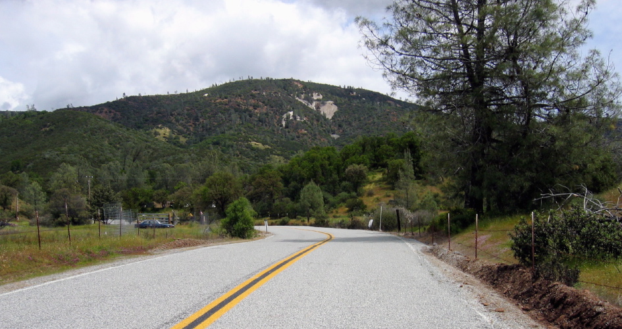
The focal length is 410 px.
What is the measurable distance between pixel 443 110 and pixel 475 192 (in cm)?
458

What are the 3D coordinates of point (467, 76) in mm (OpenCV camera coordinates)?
(7942, -4455, 20766)

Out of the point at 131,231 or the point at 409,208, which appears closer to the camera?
the point at 131,231

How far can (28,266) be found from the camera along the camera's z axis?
31.3 ft

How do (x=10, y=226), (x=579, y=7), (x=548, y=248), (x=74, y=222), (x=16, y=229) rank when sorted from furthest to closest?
(x=74, y=222) → (x=10, y=226) → (x=16, y=229) → (x=579, y=7) → (x=548, y=248)

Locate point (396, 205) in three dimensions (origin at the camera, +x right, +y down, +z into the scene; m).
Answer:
(12.83, 6.17, 61.41)

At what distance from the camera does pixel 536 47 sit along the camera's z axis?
17969 mm

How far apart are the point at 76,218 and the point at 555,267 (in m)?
53.7

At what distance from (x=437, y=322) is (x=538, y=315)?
6.38 feet

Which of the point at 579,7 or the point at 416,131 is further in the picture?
the point at 416,131

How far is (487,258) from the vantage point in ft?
38.3

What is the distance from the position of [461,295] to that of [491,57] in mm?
16001

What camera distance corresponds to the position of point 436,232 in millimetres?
23078

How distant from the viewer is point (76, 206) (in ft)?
163

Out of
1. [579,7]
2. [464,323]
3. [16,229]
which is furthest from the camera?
[16,229]

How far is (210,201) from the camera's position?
5459cm

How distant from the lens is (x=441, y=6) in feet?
69.2

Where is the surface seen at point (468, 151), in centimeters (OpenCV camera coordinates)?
(799, -68, 2072)

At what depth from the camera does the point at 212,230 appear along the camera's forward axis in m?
26.6

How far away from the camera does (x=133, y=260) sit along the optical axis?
1097 cm

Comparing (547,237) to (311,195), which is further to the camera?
(311,195)

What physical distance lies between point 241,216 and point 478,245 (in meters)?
14.9

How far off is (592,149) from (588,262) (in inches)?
513
